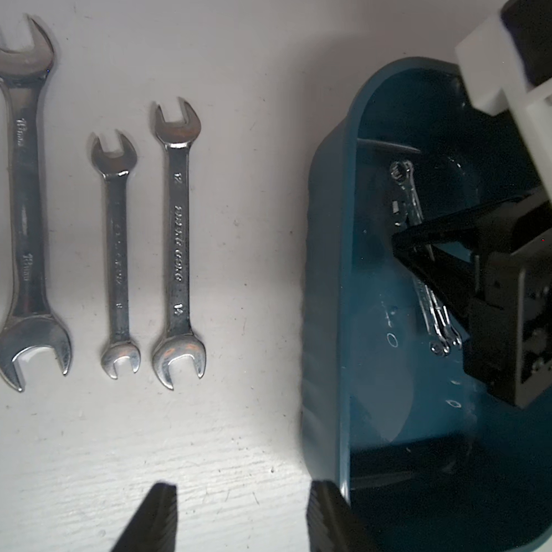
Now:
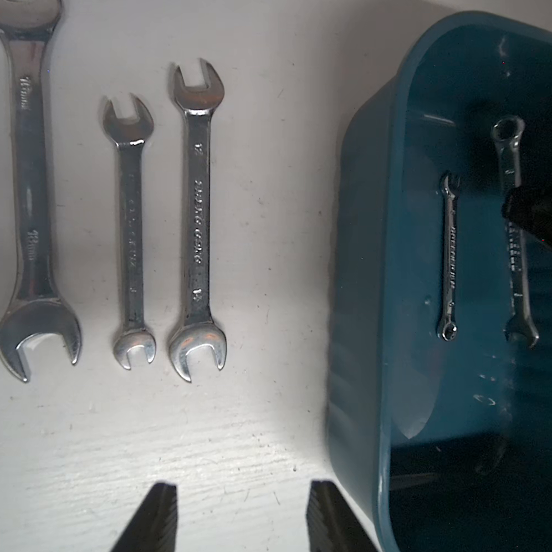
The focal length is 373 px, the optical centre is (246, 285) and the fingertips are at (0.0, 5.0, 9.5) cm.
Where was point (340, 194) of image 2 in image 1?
[308, 216]
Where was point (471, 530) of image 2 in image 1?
[439, 524]
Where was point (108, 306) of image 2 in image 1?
[96, 321]
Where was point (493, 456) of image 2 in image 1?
[462, 456]
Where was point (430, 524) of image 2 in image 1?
[402, 520]
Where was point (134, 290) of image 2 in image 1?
[120, 306]
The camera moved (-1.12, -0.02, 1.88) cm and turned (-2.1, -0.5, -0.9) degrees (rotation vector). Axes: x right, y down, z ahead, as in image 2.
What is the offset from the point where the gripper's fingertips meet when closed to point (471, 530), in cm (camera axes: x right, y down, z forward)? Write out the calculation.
Match in image 1: (439, 524)
Lens distortion: small
With the camera's turn undone = (439, 524) rotated by (2.1, 0.5, 0.9) degrees = (435, 509)
Disparity in x = 435 - 471 = -36 px
Pixels from centre = 435 - 246 = 189 px
Depth = (focal length × move right - pixels from centre × move ahead) / disparity = (373 × (-1.12) - 189 × 1.88) / (-36) = (-417.76 - 355.32) / (-36) = -773.08 / (-36) = 21.5 cm
Right of the camera ≈ 13.0 cm
Down from the camera ≈ 13.2 cm
Offset = (right, down, depth) - fingertips = (13.0, 13.2, 21.5) - (0.0, 5.0, 9.5) = (13.0, 8.2, 12.0) cm
Would closing now pinch that exact spot? no
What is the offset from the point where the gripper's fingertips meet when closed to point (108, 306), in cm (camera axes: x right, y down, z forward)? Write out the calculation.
Match in image 1: (96, 321)
Lens distortion: small
With the camera's turn undone = (96, 321) rotated by (2.1, 0.5, 0.9) degrees = (100, 305)
Disparity in x = 100 - 108 = -8 px, too small to triangulate
Estimated depth ≈ 18.1 cm
Right of the camera = (x - centre x) × depth / focal length = (108 - 246) × 18.1 / 373 = -6.7 cm
Down from the camera = (y - centre y) × depth / focal length = (306 - 285) × 18.1 / 373 = 1.0 cm
Offset = (right, down, depth) - fingertips = (-6.7, 1.0, 18.1) - (0.0, 5.0, 9.5) = (-6.7, -4.0, 8.6) cm
Would closing now pinch that exact spot? no
